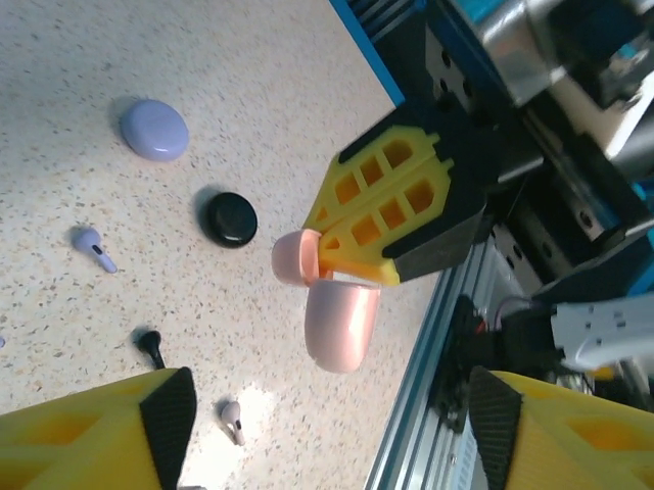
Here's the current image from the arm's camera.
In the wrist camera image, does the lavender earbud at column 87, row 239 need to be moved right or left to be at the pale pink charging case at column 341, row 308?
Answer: right
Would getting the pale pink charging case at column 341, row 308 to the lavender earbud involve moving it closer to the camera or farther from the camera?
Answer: farther
